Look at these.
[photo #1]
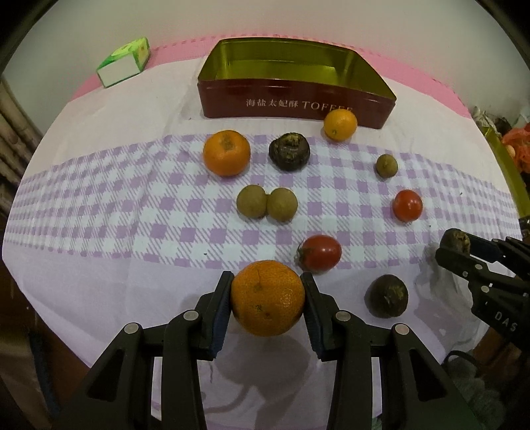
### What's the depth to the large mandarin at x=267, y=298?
About 91 mm from the camera.

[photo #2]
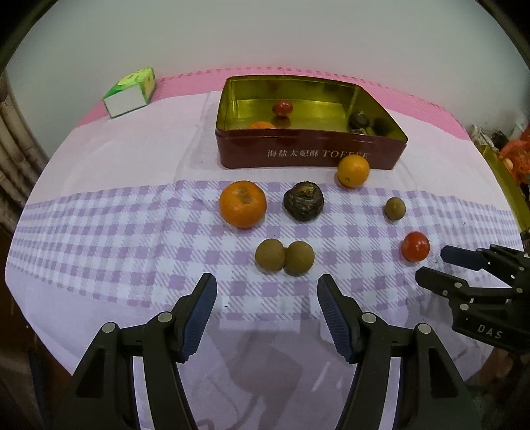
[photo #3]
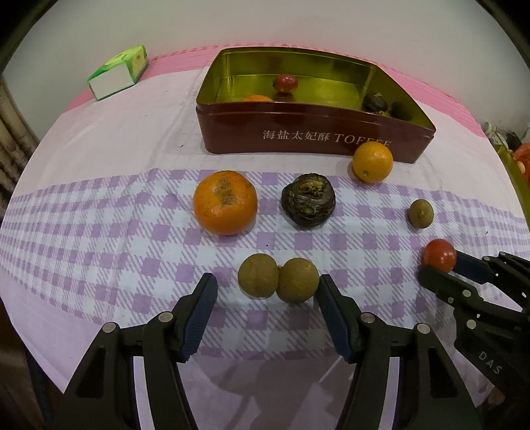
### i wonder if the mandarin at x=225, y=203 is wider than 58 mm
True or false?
false

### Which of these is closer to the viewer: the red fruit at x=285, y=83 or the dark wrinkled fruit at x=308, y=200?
I'd say the dark wrinkled fruit.

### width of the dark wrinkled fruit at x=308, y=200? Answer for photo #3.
Approximately 37 mm.

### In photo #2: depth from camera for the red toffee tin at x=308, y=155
Roughly 213 mm from the viewpoint.

